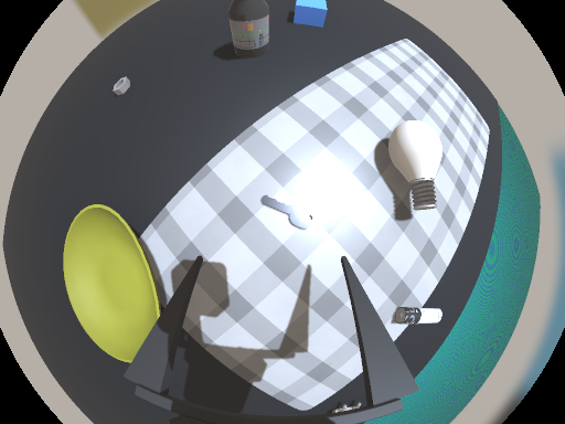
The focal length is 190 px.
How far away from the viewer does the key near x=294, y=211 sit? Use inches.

approximately 6.3 in

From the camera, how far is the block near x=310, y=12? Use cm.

approximately 17.7 cm

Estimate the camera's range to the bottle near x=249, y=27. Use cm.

approximately 13.7 cm

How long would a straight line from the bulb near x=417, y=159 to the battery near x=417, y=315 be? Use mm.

approximately 153 mm

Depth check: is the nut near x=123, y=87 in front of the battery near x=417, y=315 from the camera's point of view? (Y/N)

N

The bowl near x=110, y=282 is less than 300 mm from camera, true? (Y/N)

Y

